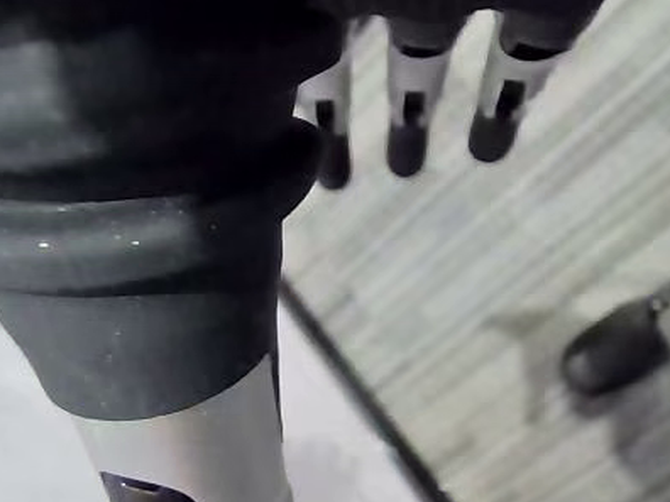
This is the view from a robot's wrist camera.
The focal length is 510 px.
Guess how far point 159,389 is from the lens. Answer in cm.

6.6

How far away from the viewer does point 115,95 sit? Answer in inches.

1.8

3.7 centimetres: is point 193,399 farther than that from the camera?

yes

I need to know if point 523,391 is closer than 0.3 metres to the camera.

no

